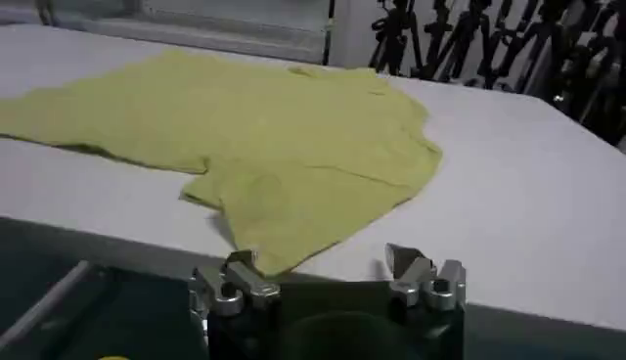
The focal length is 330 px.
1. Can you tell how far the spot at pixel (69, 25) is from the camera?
1153mm
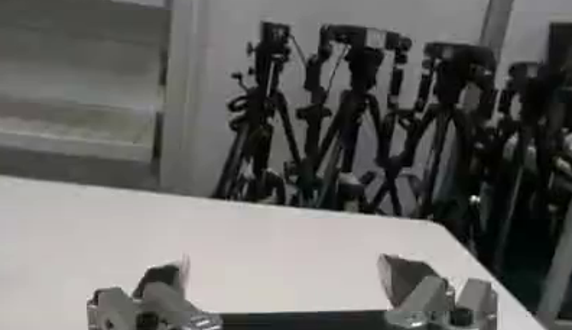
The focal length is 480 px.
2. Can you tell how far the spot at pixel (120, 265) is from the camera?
492mm
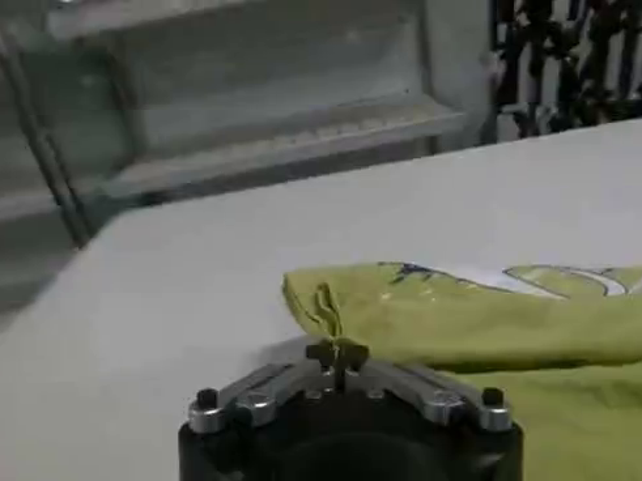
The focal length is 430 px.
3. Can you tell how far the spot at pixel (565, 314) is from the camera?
275mm
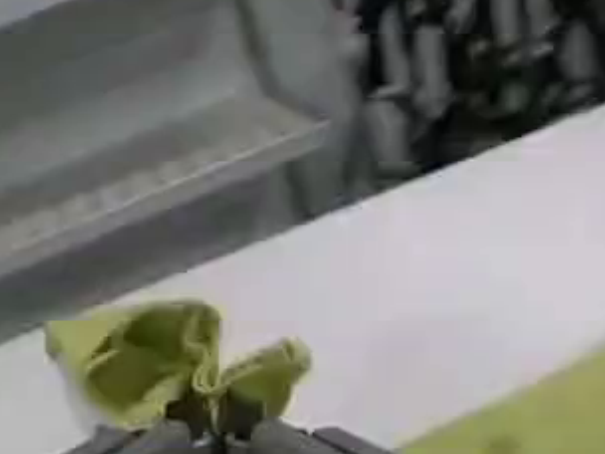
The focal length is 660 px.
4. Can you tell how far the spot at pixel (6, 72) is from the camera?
1255mm
